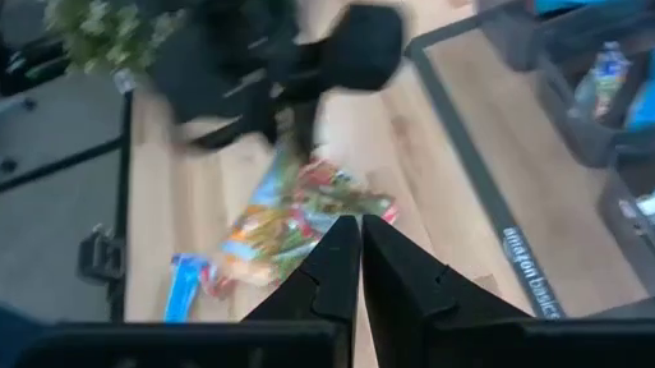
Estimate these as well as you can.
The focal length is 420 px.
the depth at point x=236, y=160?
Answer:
The depth is 554 mm.
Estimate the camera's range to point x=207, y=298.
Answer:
Depth: 472 mm.
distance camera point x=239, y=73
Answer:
About 222 mm from the camera.
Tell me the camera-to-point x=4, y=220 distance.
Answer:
I'd say 1816 mm.
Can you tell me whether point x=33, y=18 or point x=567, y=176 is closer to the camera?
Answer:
Point x=567, y=176 is closer to the camera.
